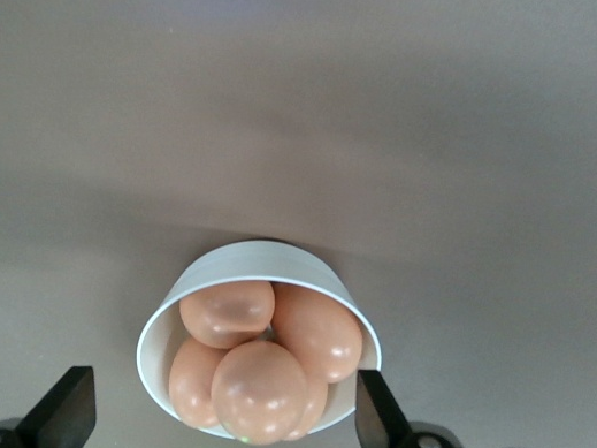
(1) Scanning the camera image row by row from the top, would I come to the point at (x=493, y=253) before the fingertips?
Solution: Yes
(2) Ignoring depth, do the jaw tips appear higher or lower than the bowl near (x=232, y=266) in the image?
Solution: Lower
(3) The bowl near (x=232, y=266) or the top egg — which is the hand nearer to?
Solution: The top egg
